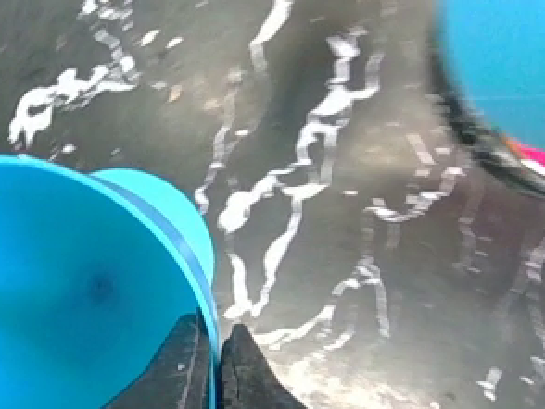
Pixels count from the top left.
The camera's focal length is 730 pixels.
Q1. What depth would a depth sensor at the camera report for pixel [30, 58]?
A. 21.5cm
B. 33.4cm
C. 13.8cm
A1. B.

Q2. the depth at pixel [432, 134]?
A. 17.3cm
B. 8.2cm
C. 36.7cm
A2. C.

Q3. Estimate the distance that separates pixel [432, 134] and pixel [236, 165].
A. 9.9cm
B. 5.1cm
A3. A.

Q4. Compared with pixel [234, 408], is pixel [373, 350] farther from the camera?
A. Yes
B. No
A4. A.

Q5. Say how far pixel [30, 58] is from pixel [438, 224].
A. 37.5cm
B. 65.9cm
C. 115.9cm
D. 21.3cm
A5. D.

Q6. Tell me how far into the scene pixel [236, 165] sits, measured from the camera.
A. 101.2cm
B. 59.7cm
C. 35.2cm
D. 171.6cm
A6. C.

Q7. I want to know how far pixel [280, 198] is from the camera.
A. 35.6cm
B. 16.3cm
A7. A.

